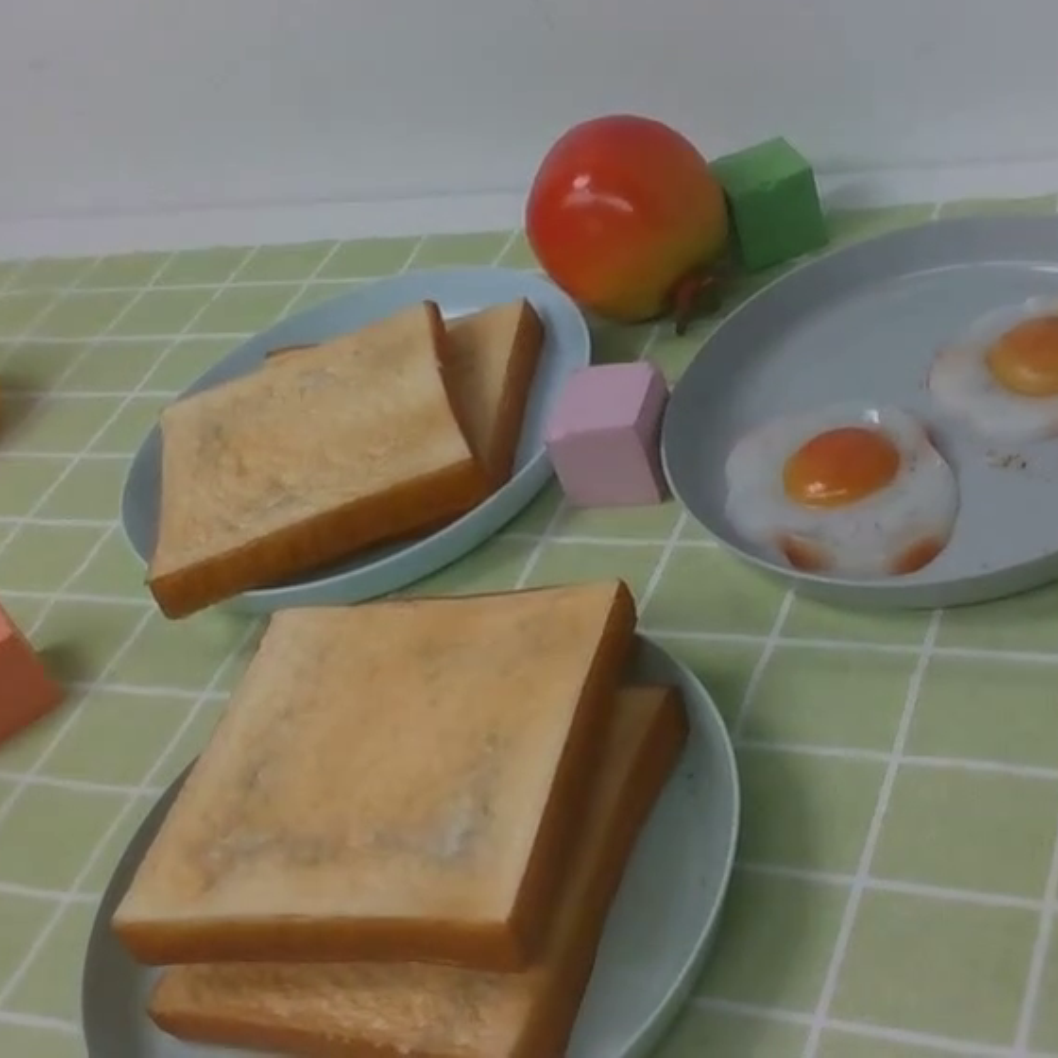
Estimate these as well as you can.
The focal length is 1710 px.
If you flipped this picture across its vertical axis, on which side of the orange-yolked fried egg @ x=841, y=478 would the top slice @ x=380, y=805 be: right or left? -> right
If you kept only the pixel columns with index above width / 2, would the orange-yolked fried egg @ x=841, y=478 still be visible? -> yes
Cropping in from just one edge, from which edge, top or bottom, would the orange-yolked fried egg @ x=841, y=478 survive longer than the top slice @ x=380, y=805? -> bottom
